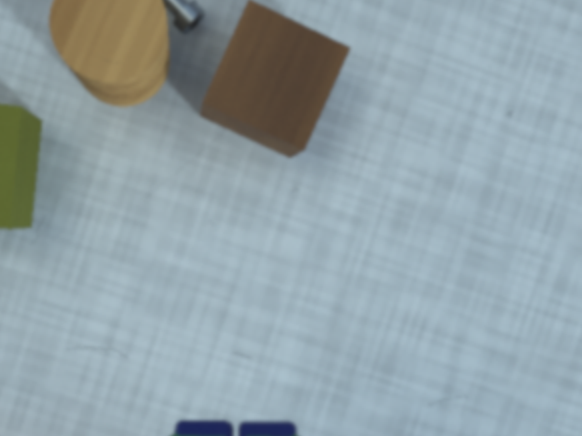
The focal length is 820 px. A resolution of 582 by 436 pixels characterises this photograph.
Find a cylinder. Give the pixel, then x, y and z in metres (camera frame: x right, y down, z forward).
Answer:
(113, 33), at (-0.043, -0.044, 0.196)

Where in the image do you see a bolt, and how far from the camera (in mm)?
(175,1), 235 mm

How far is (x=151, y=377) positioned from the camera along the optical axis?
0.242 metres

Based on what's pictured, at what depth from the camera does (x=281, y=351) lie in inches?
9.73

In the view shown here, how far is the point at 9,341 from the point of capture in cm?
23.6

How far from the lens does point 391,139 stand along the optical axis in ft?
0.825

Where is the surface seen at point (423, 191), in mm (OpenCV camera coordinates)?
(40, -8, 253)

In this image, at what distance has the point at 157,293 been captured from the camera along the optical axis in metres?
0.242

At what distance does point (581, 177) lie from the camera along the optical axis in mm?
259

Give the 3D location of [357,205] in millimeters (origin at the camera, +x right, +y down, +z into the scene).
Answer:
(20, -4, 250)

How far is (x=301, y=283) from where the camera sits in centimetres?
24.8

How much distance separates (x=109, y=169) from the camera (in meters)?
0.240

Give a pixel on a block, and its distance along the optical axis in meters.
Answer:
(273, 81), 0.217 meters
